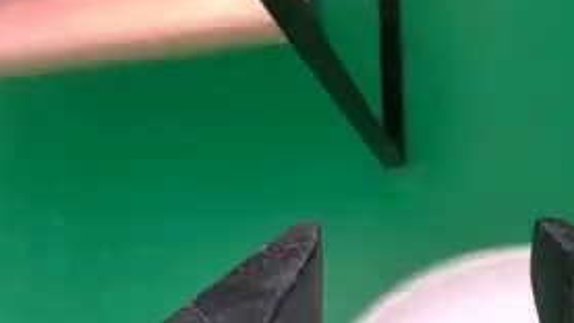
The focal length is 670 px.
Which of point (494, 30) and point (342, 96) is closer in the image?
point (342, 96)

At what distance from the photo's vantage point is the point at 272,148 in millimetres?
341

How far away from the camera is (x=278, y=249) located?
0.094 meters

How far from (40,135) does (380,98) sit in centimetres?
19.0

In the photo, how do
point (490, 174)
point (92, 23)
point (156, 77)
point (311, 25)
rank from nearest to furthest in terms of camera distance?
point (311, 25), point (92, 23), point (490, 174), point (156, 77)

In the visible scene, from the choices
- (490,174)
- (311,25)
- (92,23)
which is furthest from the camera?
(490,174)

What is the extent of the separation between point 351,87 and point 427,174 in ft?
0.341

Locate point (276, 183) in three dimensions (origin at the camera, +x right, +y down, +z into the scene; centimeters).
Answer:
(-0.4, 1.0, 33.4)

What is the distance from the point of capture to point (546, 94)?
304 mm

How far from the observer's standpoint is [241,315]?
0.073m

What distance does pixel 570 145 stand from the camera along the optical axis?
29.3 cm

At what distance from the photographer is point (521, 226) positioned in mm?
290

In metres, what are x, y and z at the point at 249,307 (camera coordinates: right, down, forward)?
(-0.004, 0.016, 0.075)

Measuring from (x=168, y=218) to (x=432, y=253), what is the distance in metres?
0.133

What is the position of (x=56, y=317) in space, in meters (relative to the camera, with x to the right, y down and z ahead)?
(-0.112, 0.077, 0.349)

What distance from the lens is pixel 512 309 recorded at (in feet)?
0.874

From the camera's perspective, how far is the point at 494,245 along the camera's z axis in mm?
291

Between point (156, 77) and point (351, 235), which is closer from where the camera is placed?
point (351, 235)

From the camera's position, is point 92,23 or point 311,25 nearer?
point 311,25

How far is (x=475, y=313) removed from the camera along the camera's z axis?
27.0cm

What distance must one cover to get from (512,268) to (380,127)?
78mm

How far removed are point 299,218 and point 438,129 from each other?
0.259 feet

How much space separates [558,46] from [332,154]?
0.398 feet
